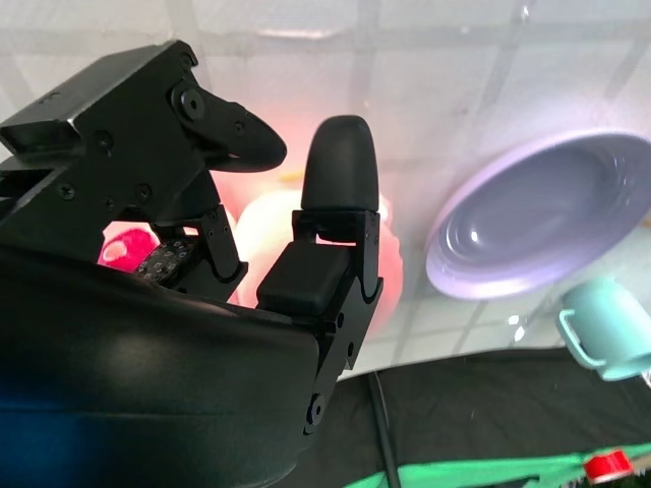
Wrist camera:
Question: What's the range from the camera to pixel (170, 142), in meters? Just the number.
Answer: 0.081

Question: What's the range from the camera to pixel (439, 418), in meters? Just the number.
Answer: 0.852

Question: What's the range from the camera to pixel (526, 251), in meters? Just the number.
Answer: 0.394

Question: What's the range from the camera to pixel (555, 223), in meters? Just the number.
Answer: 0.371

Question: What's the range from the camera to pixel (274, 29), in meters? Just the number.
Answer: 0.202

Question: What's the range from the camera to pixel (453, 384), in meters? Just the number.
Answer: 0.896

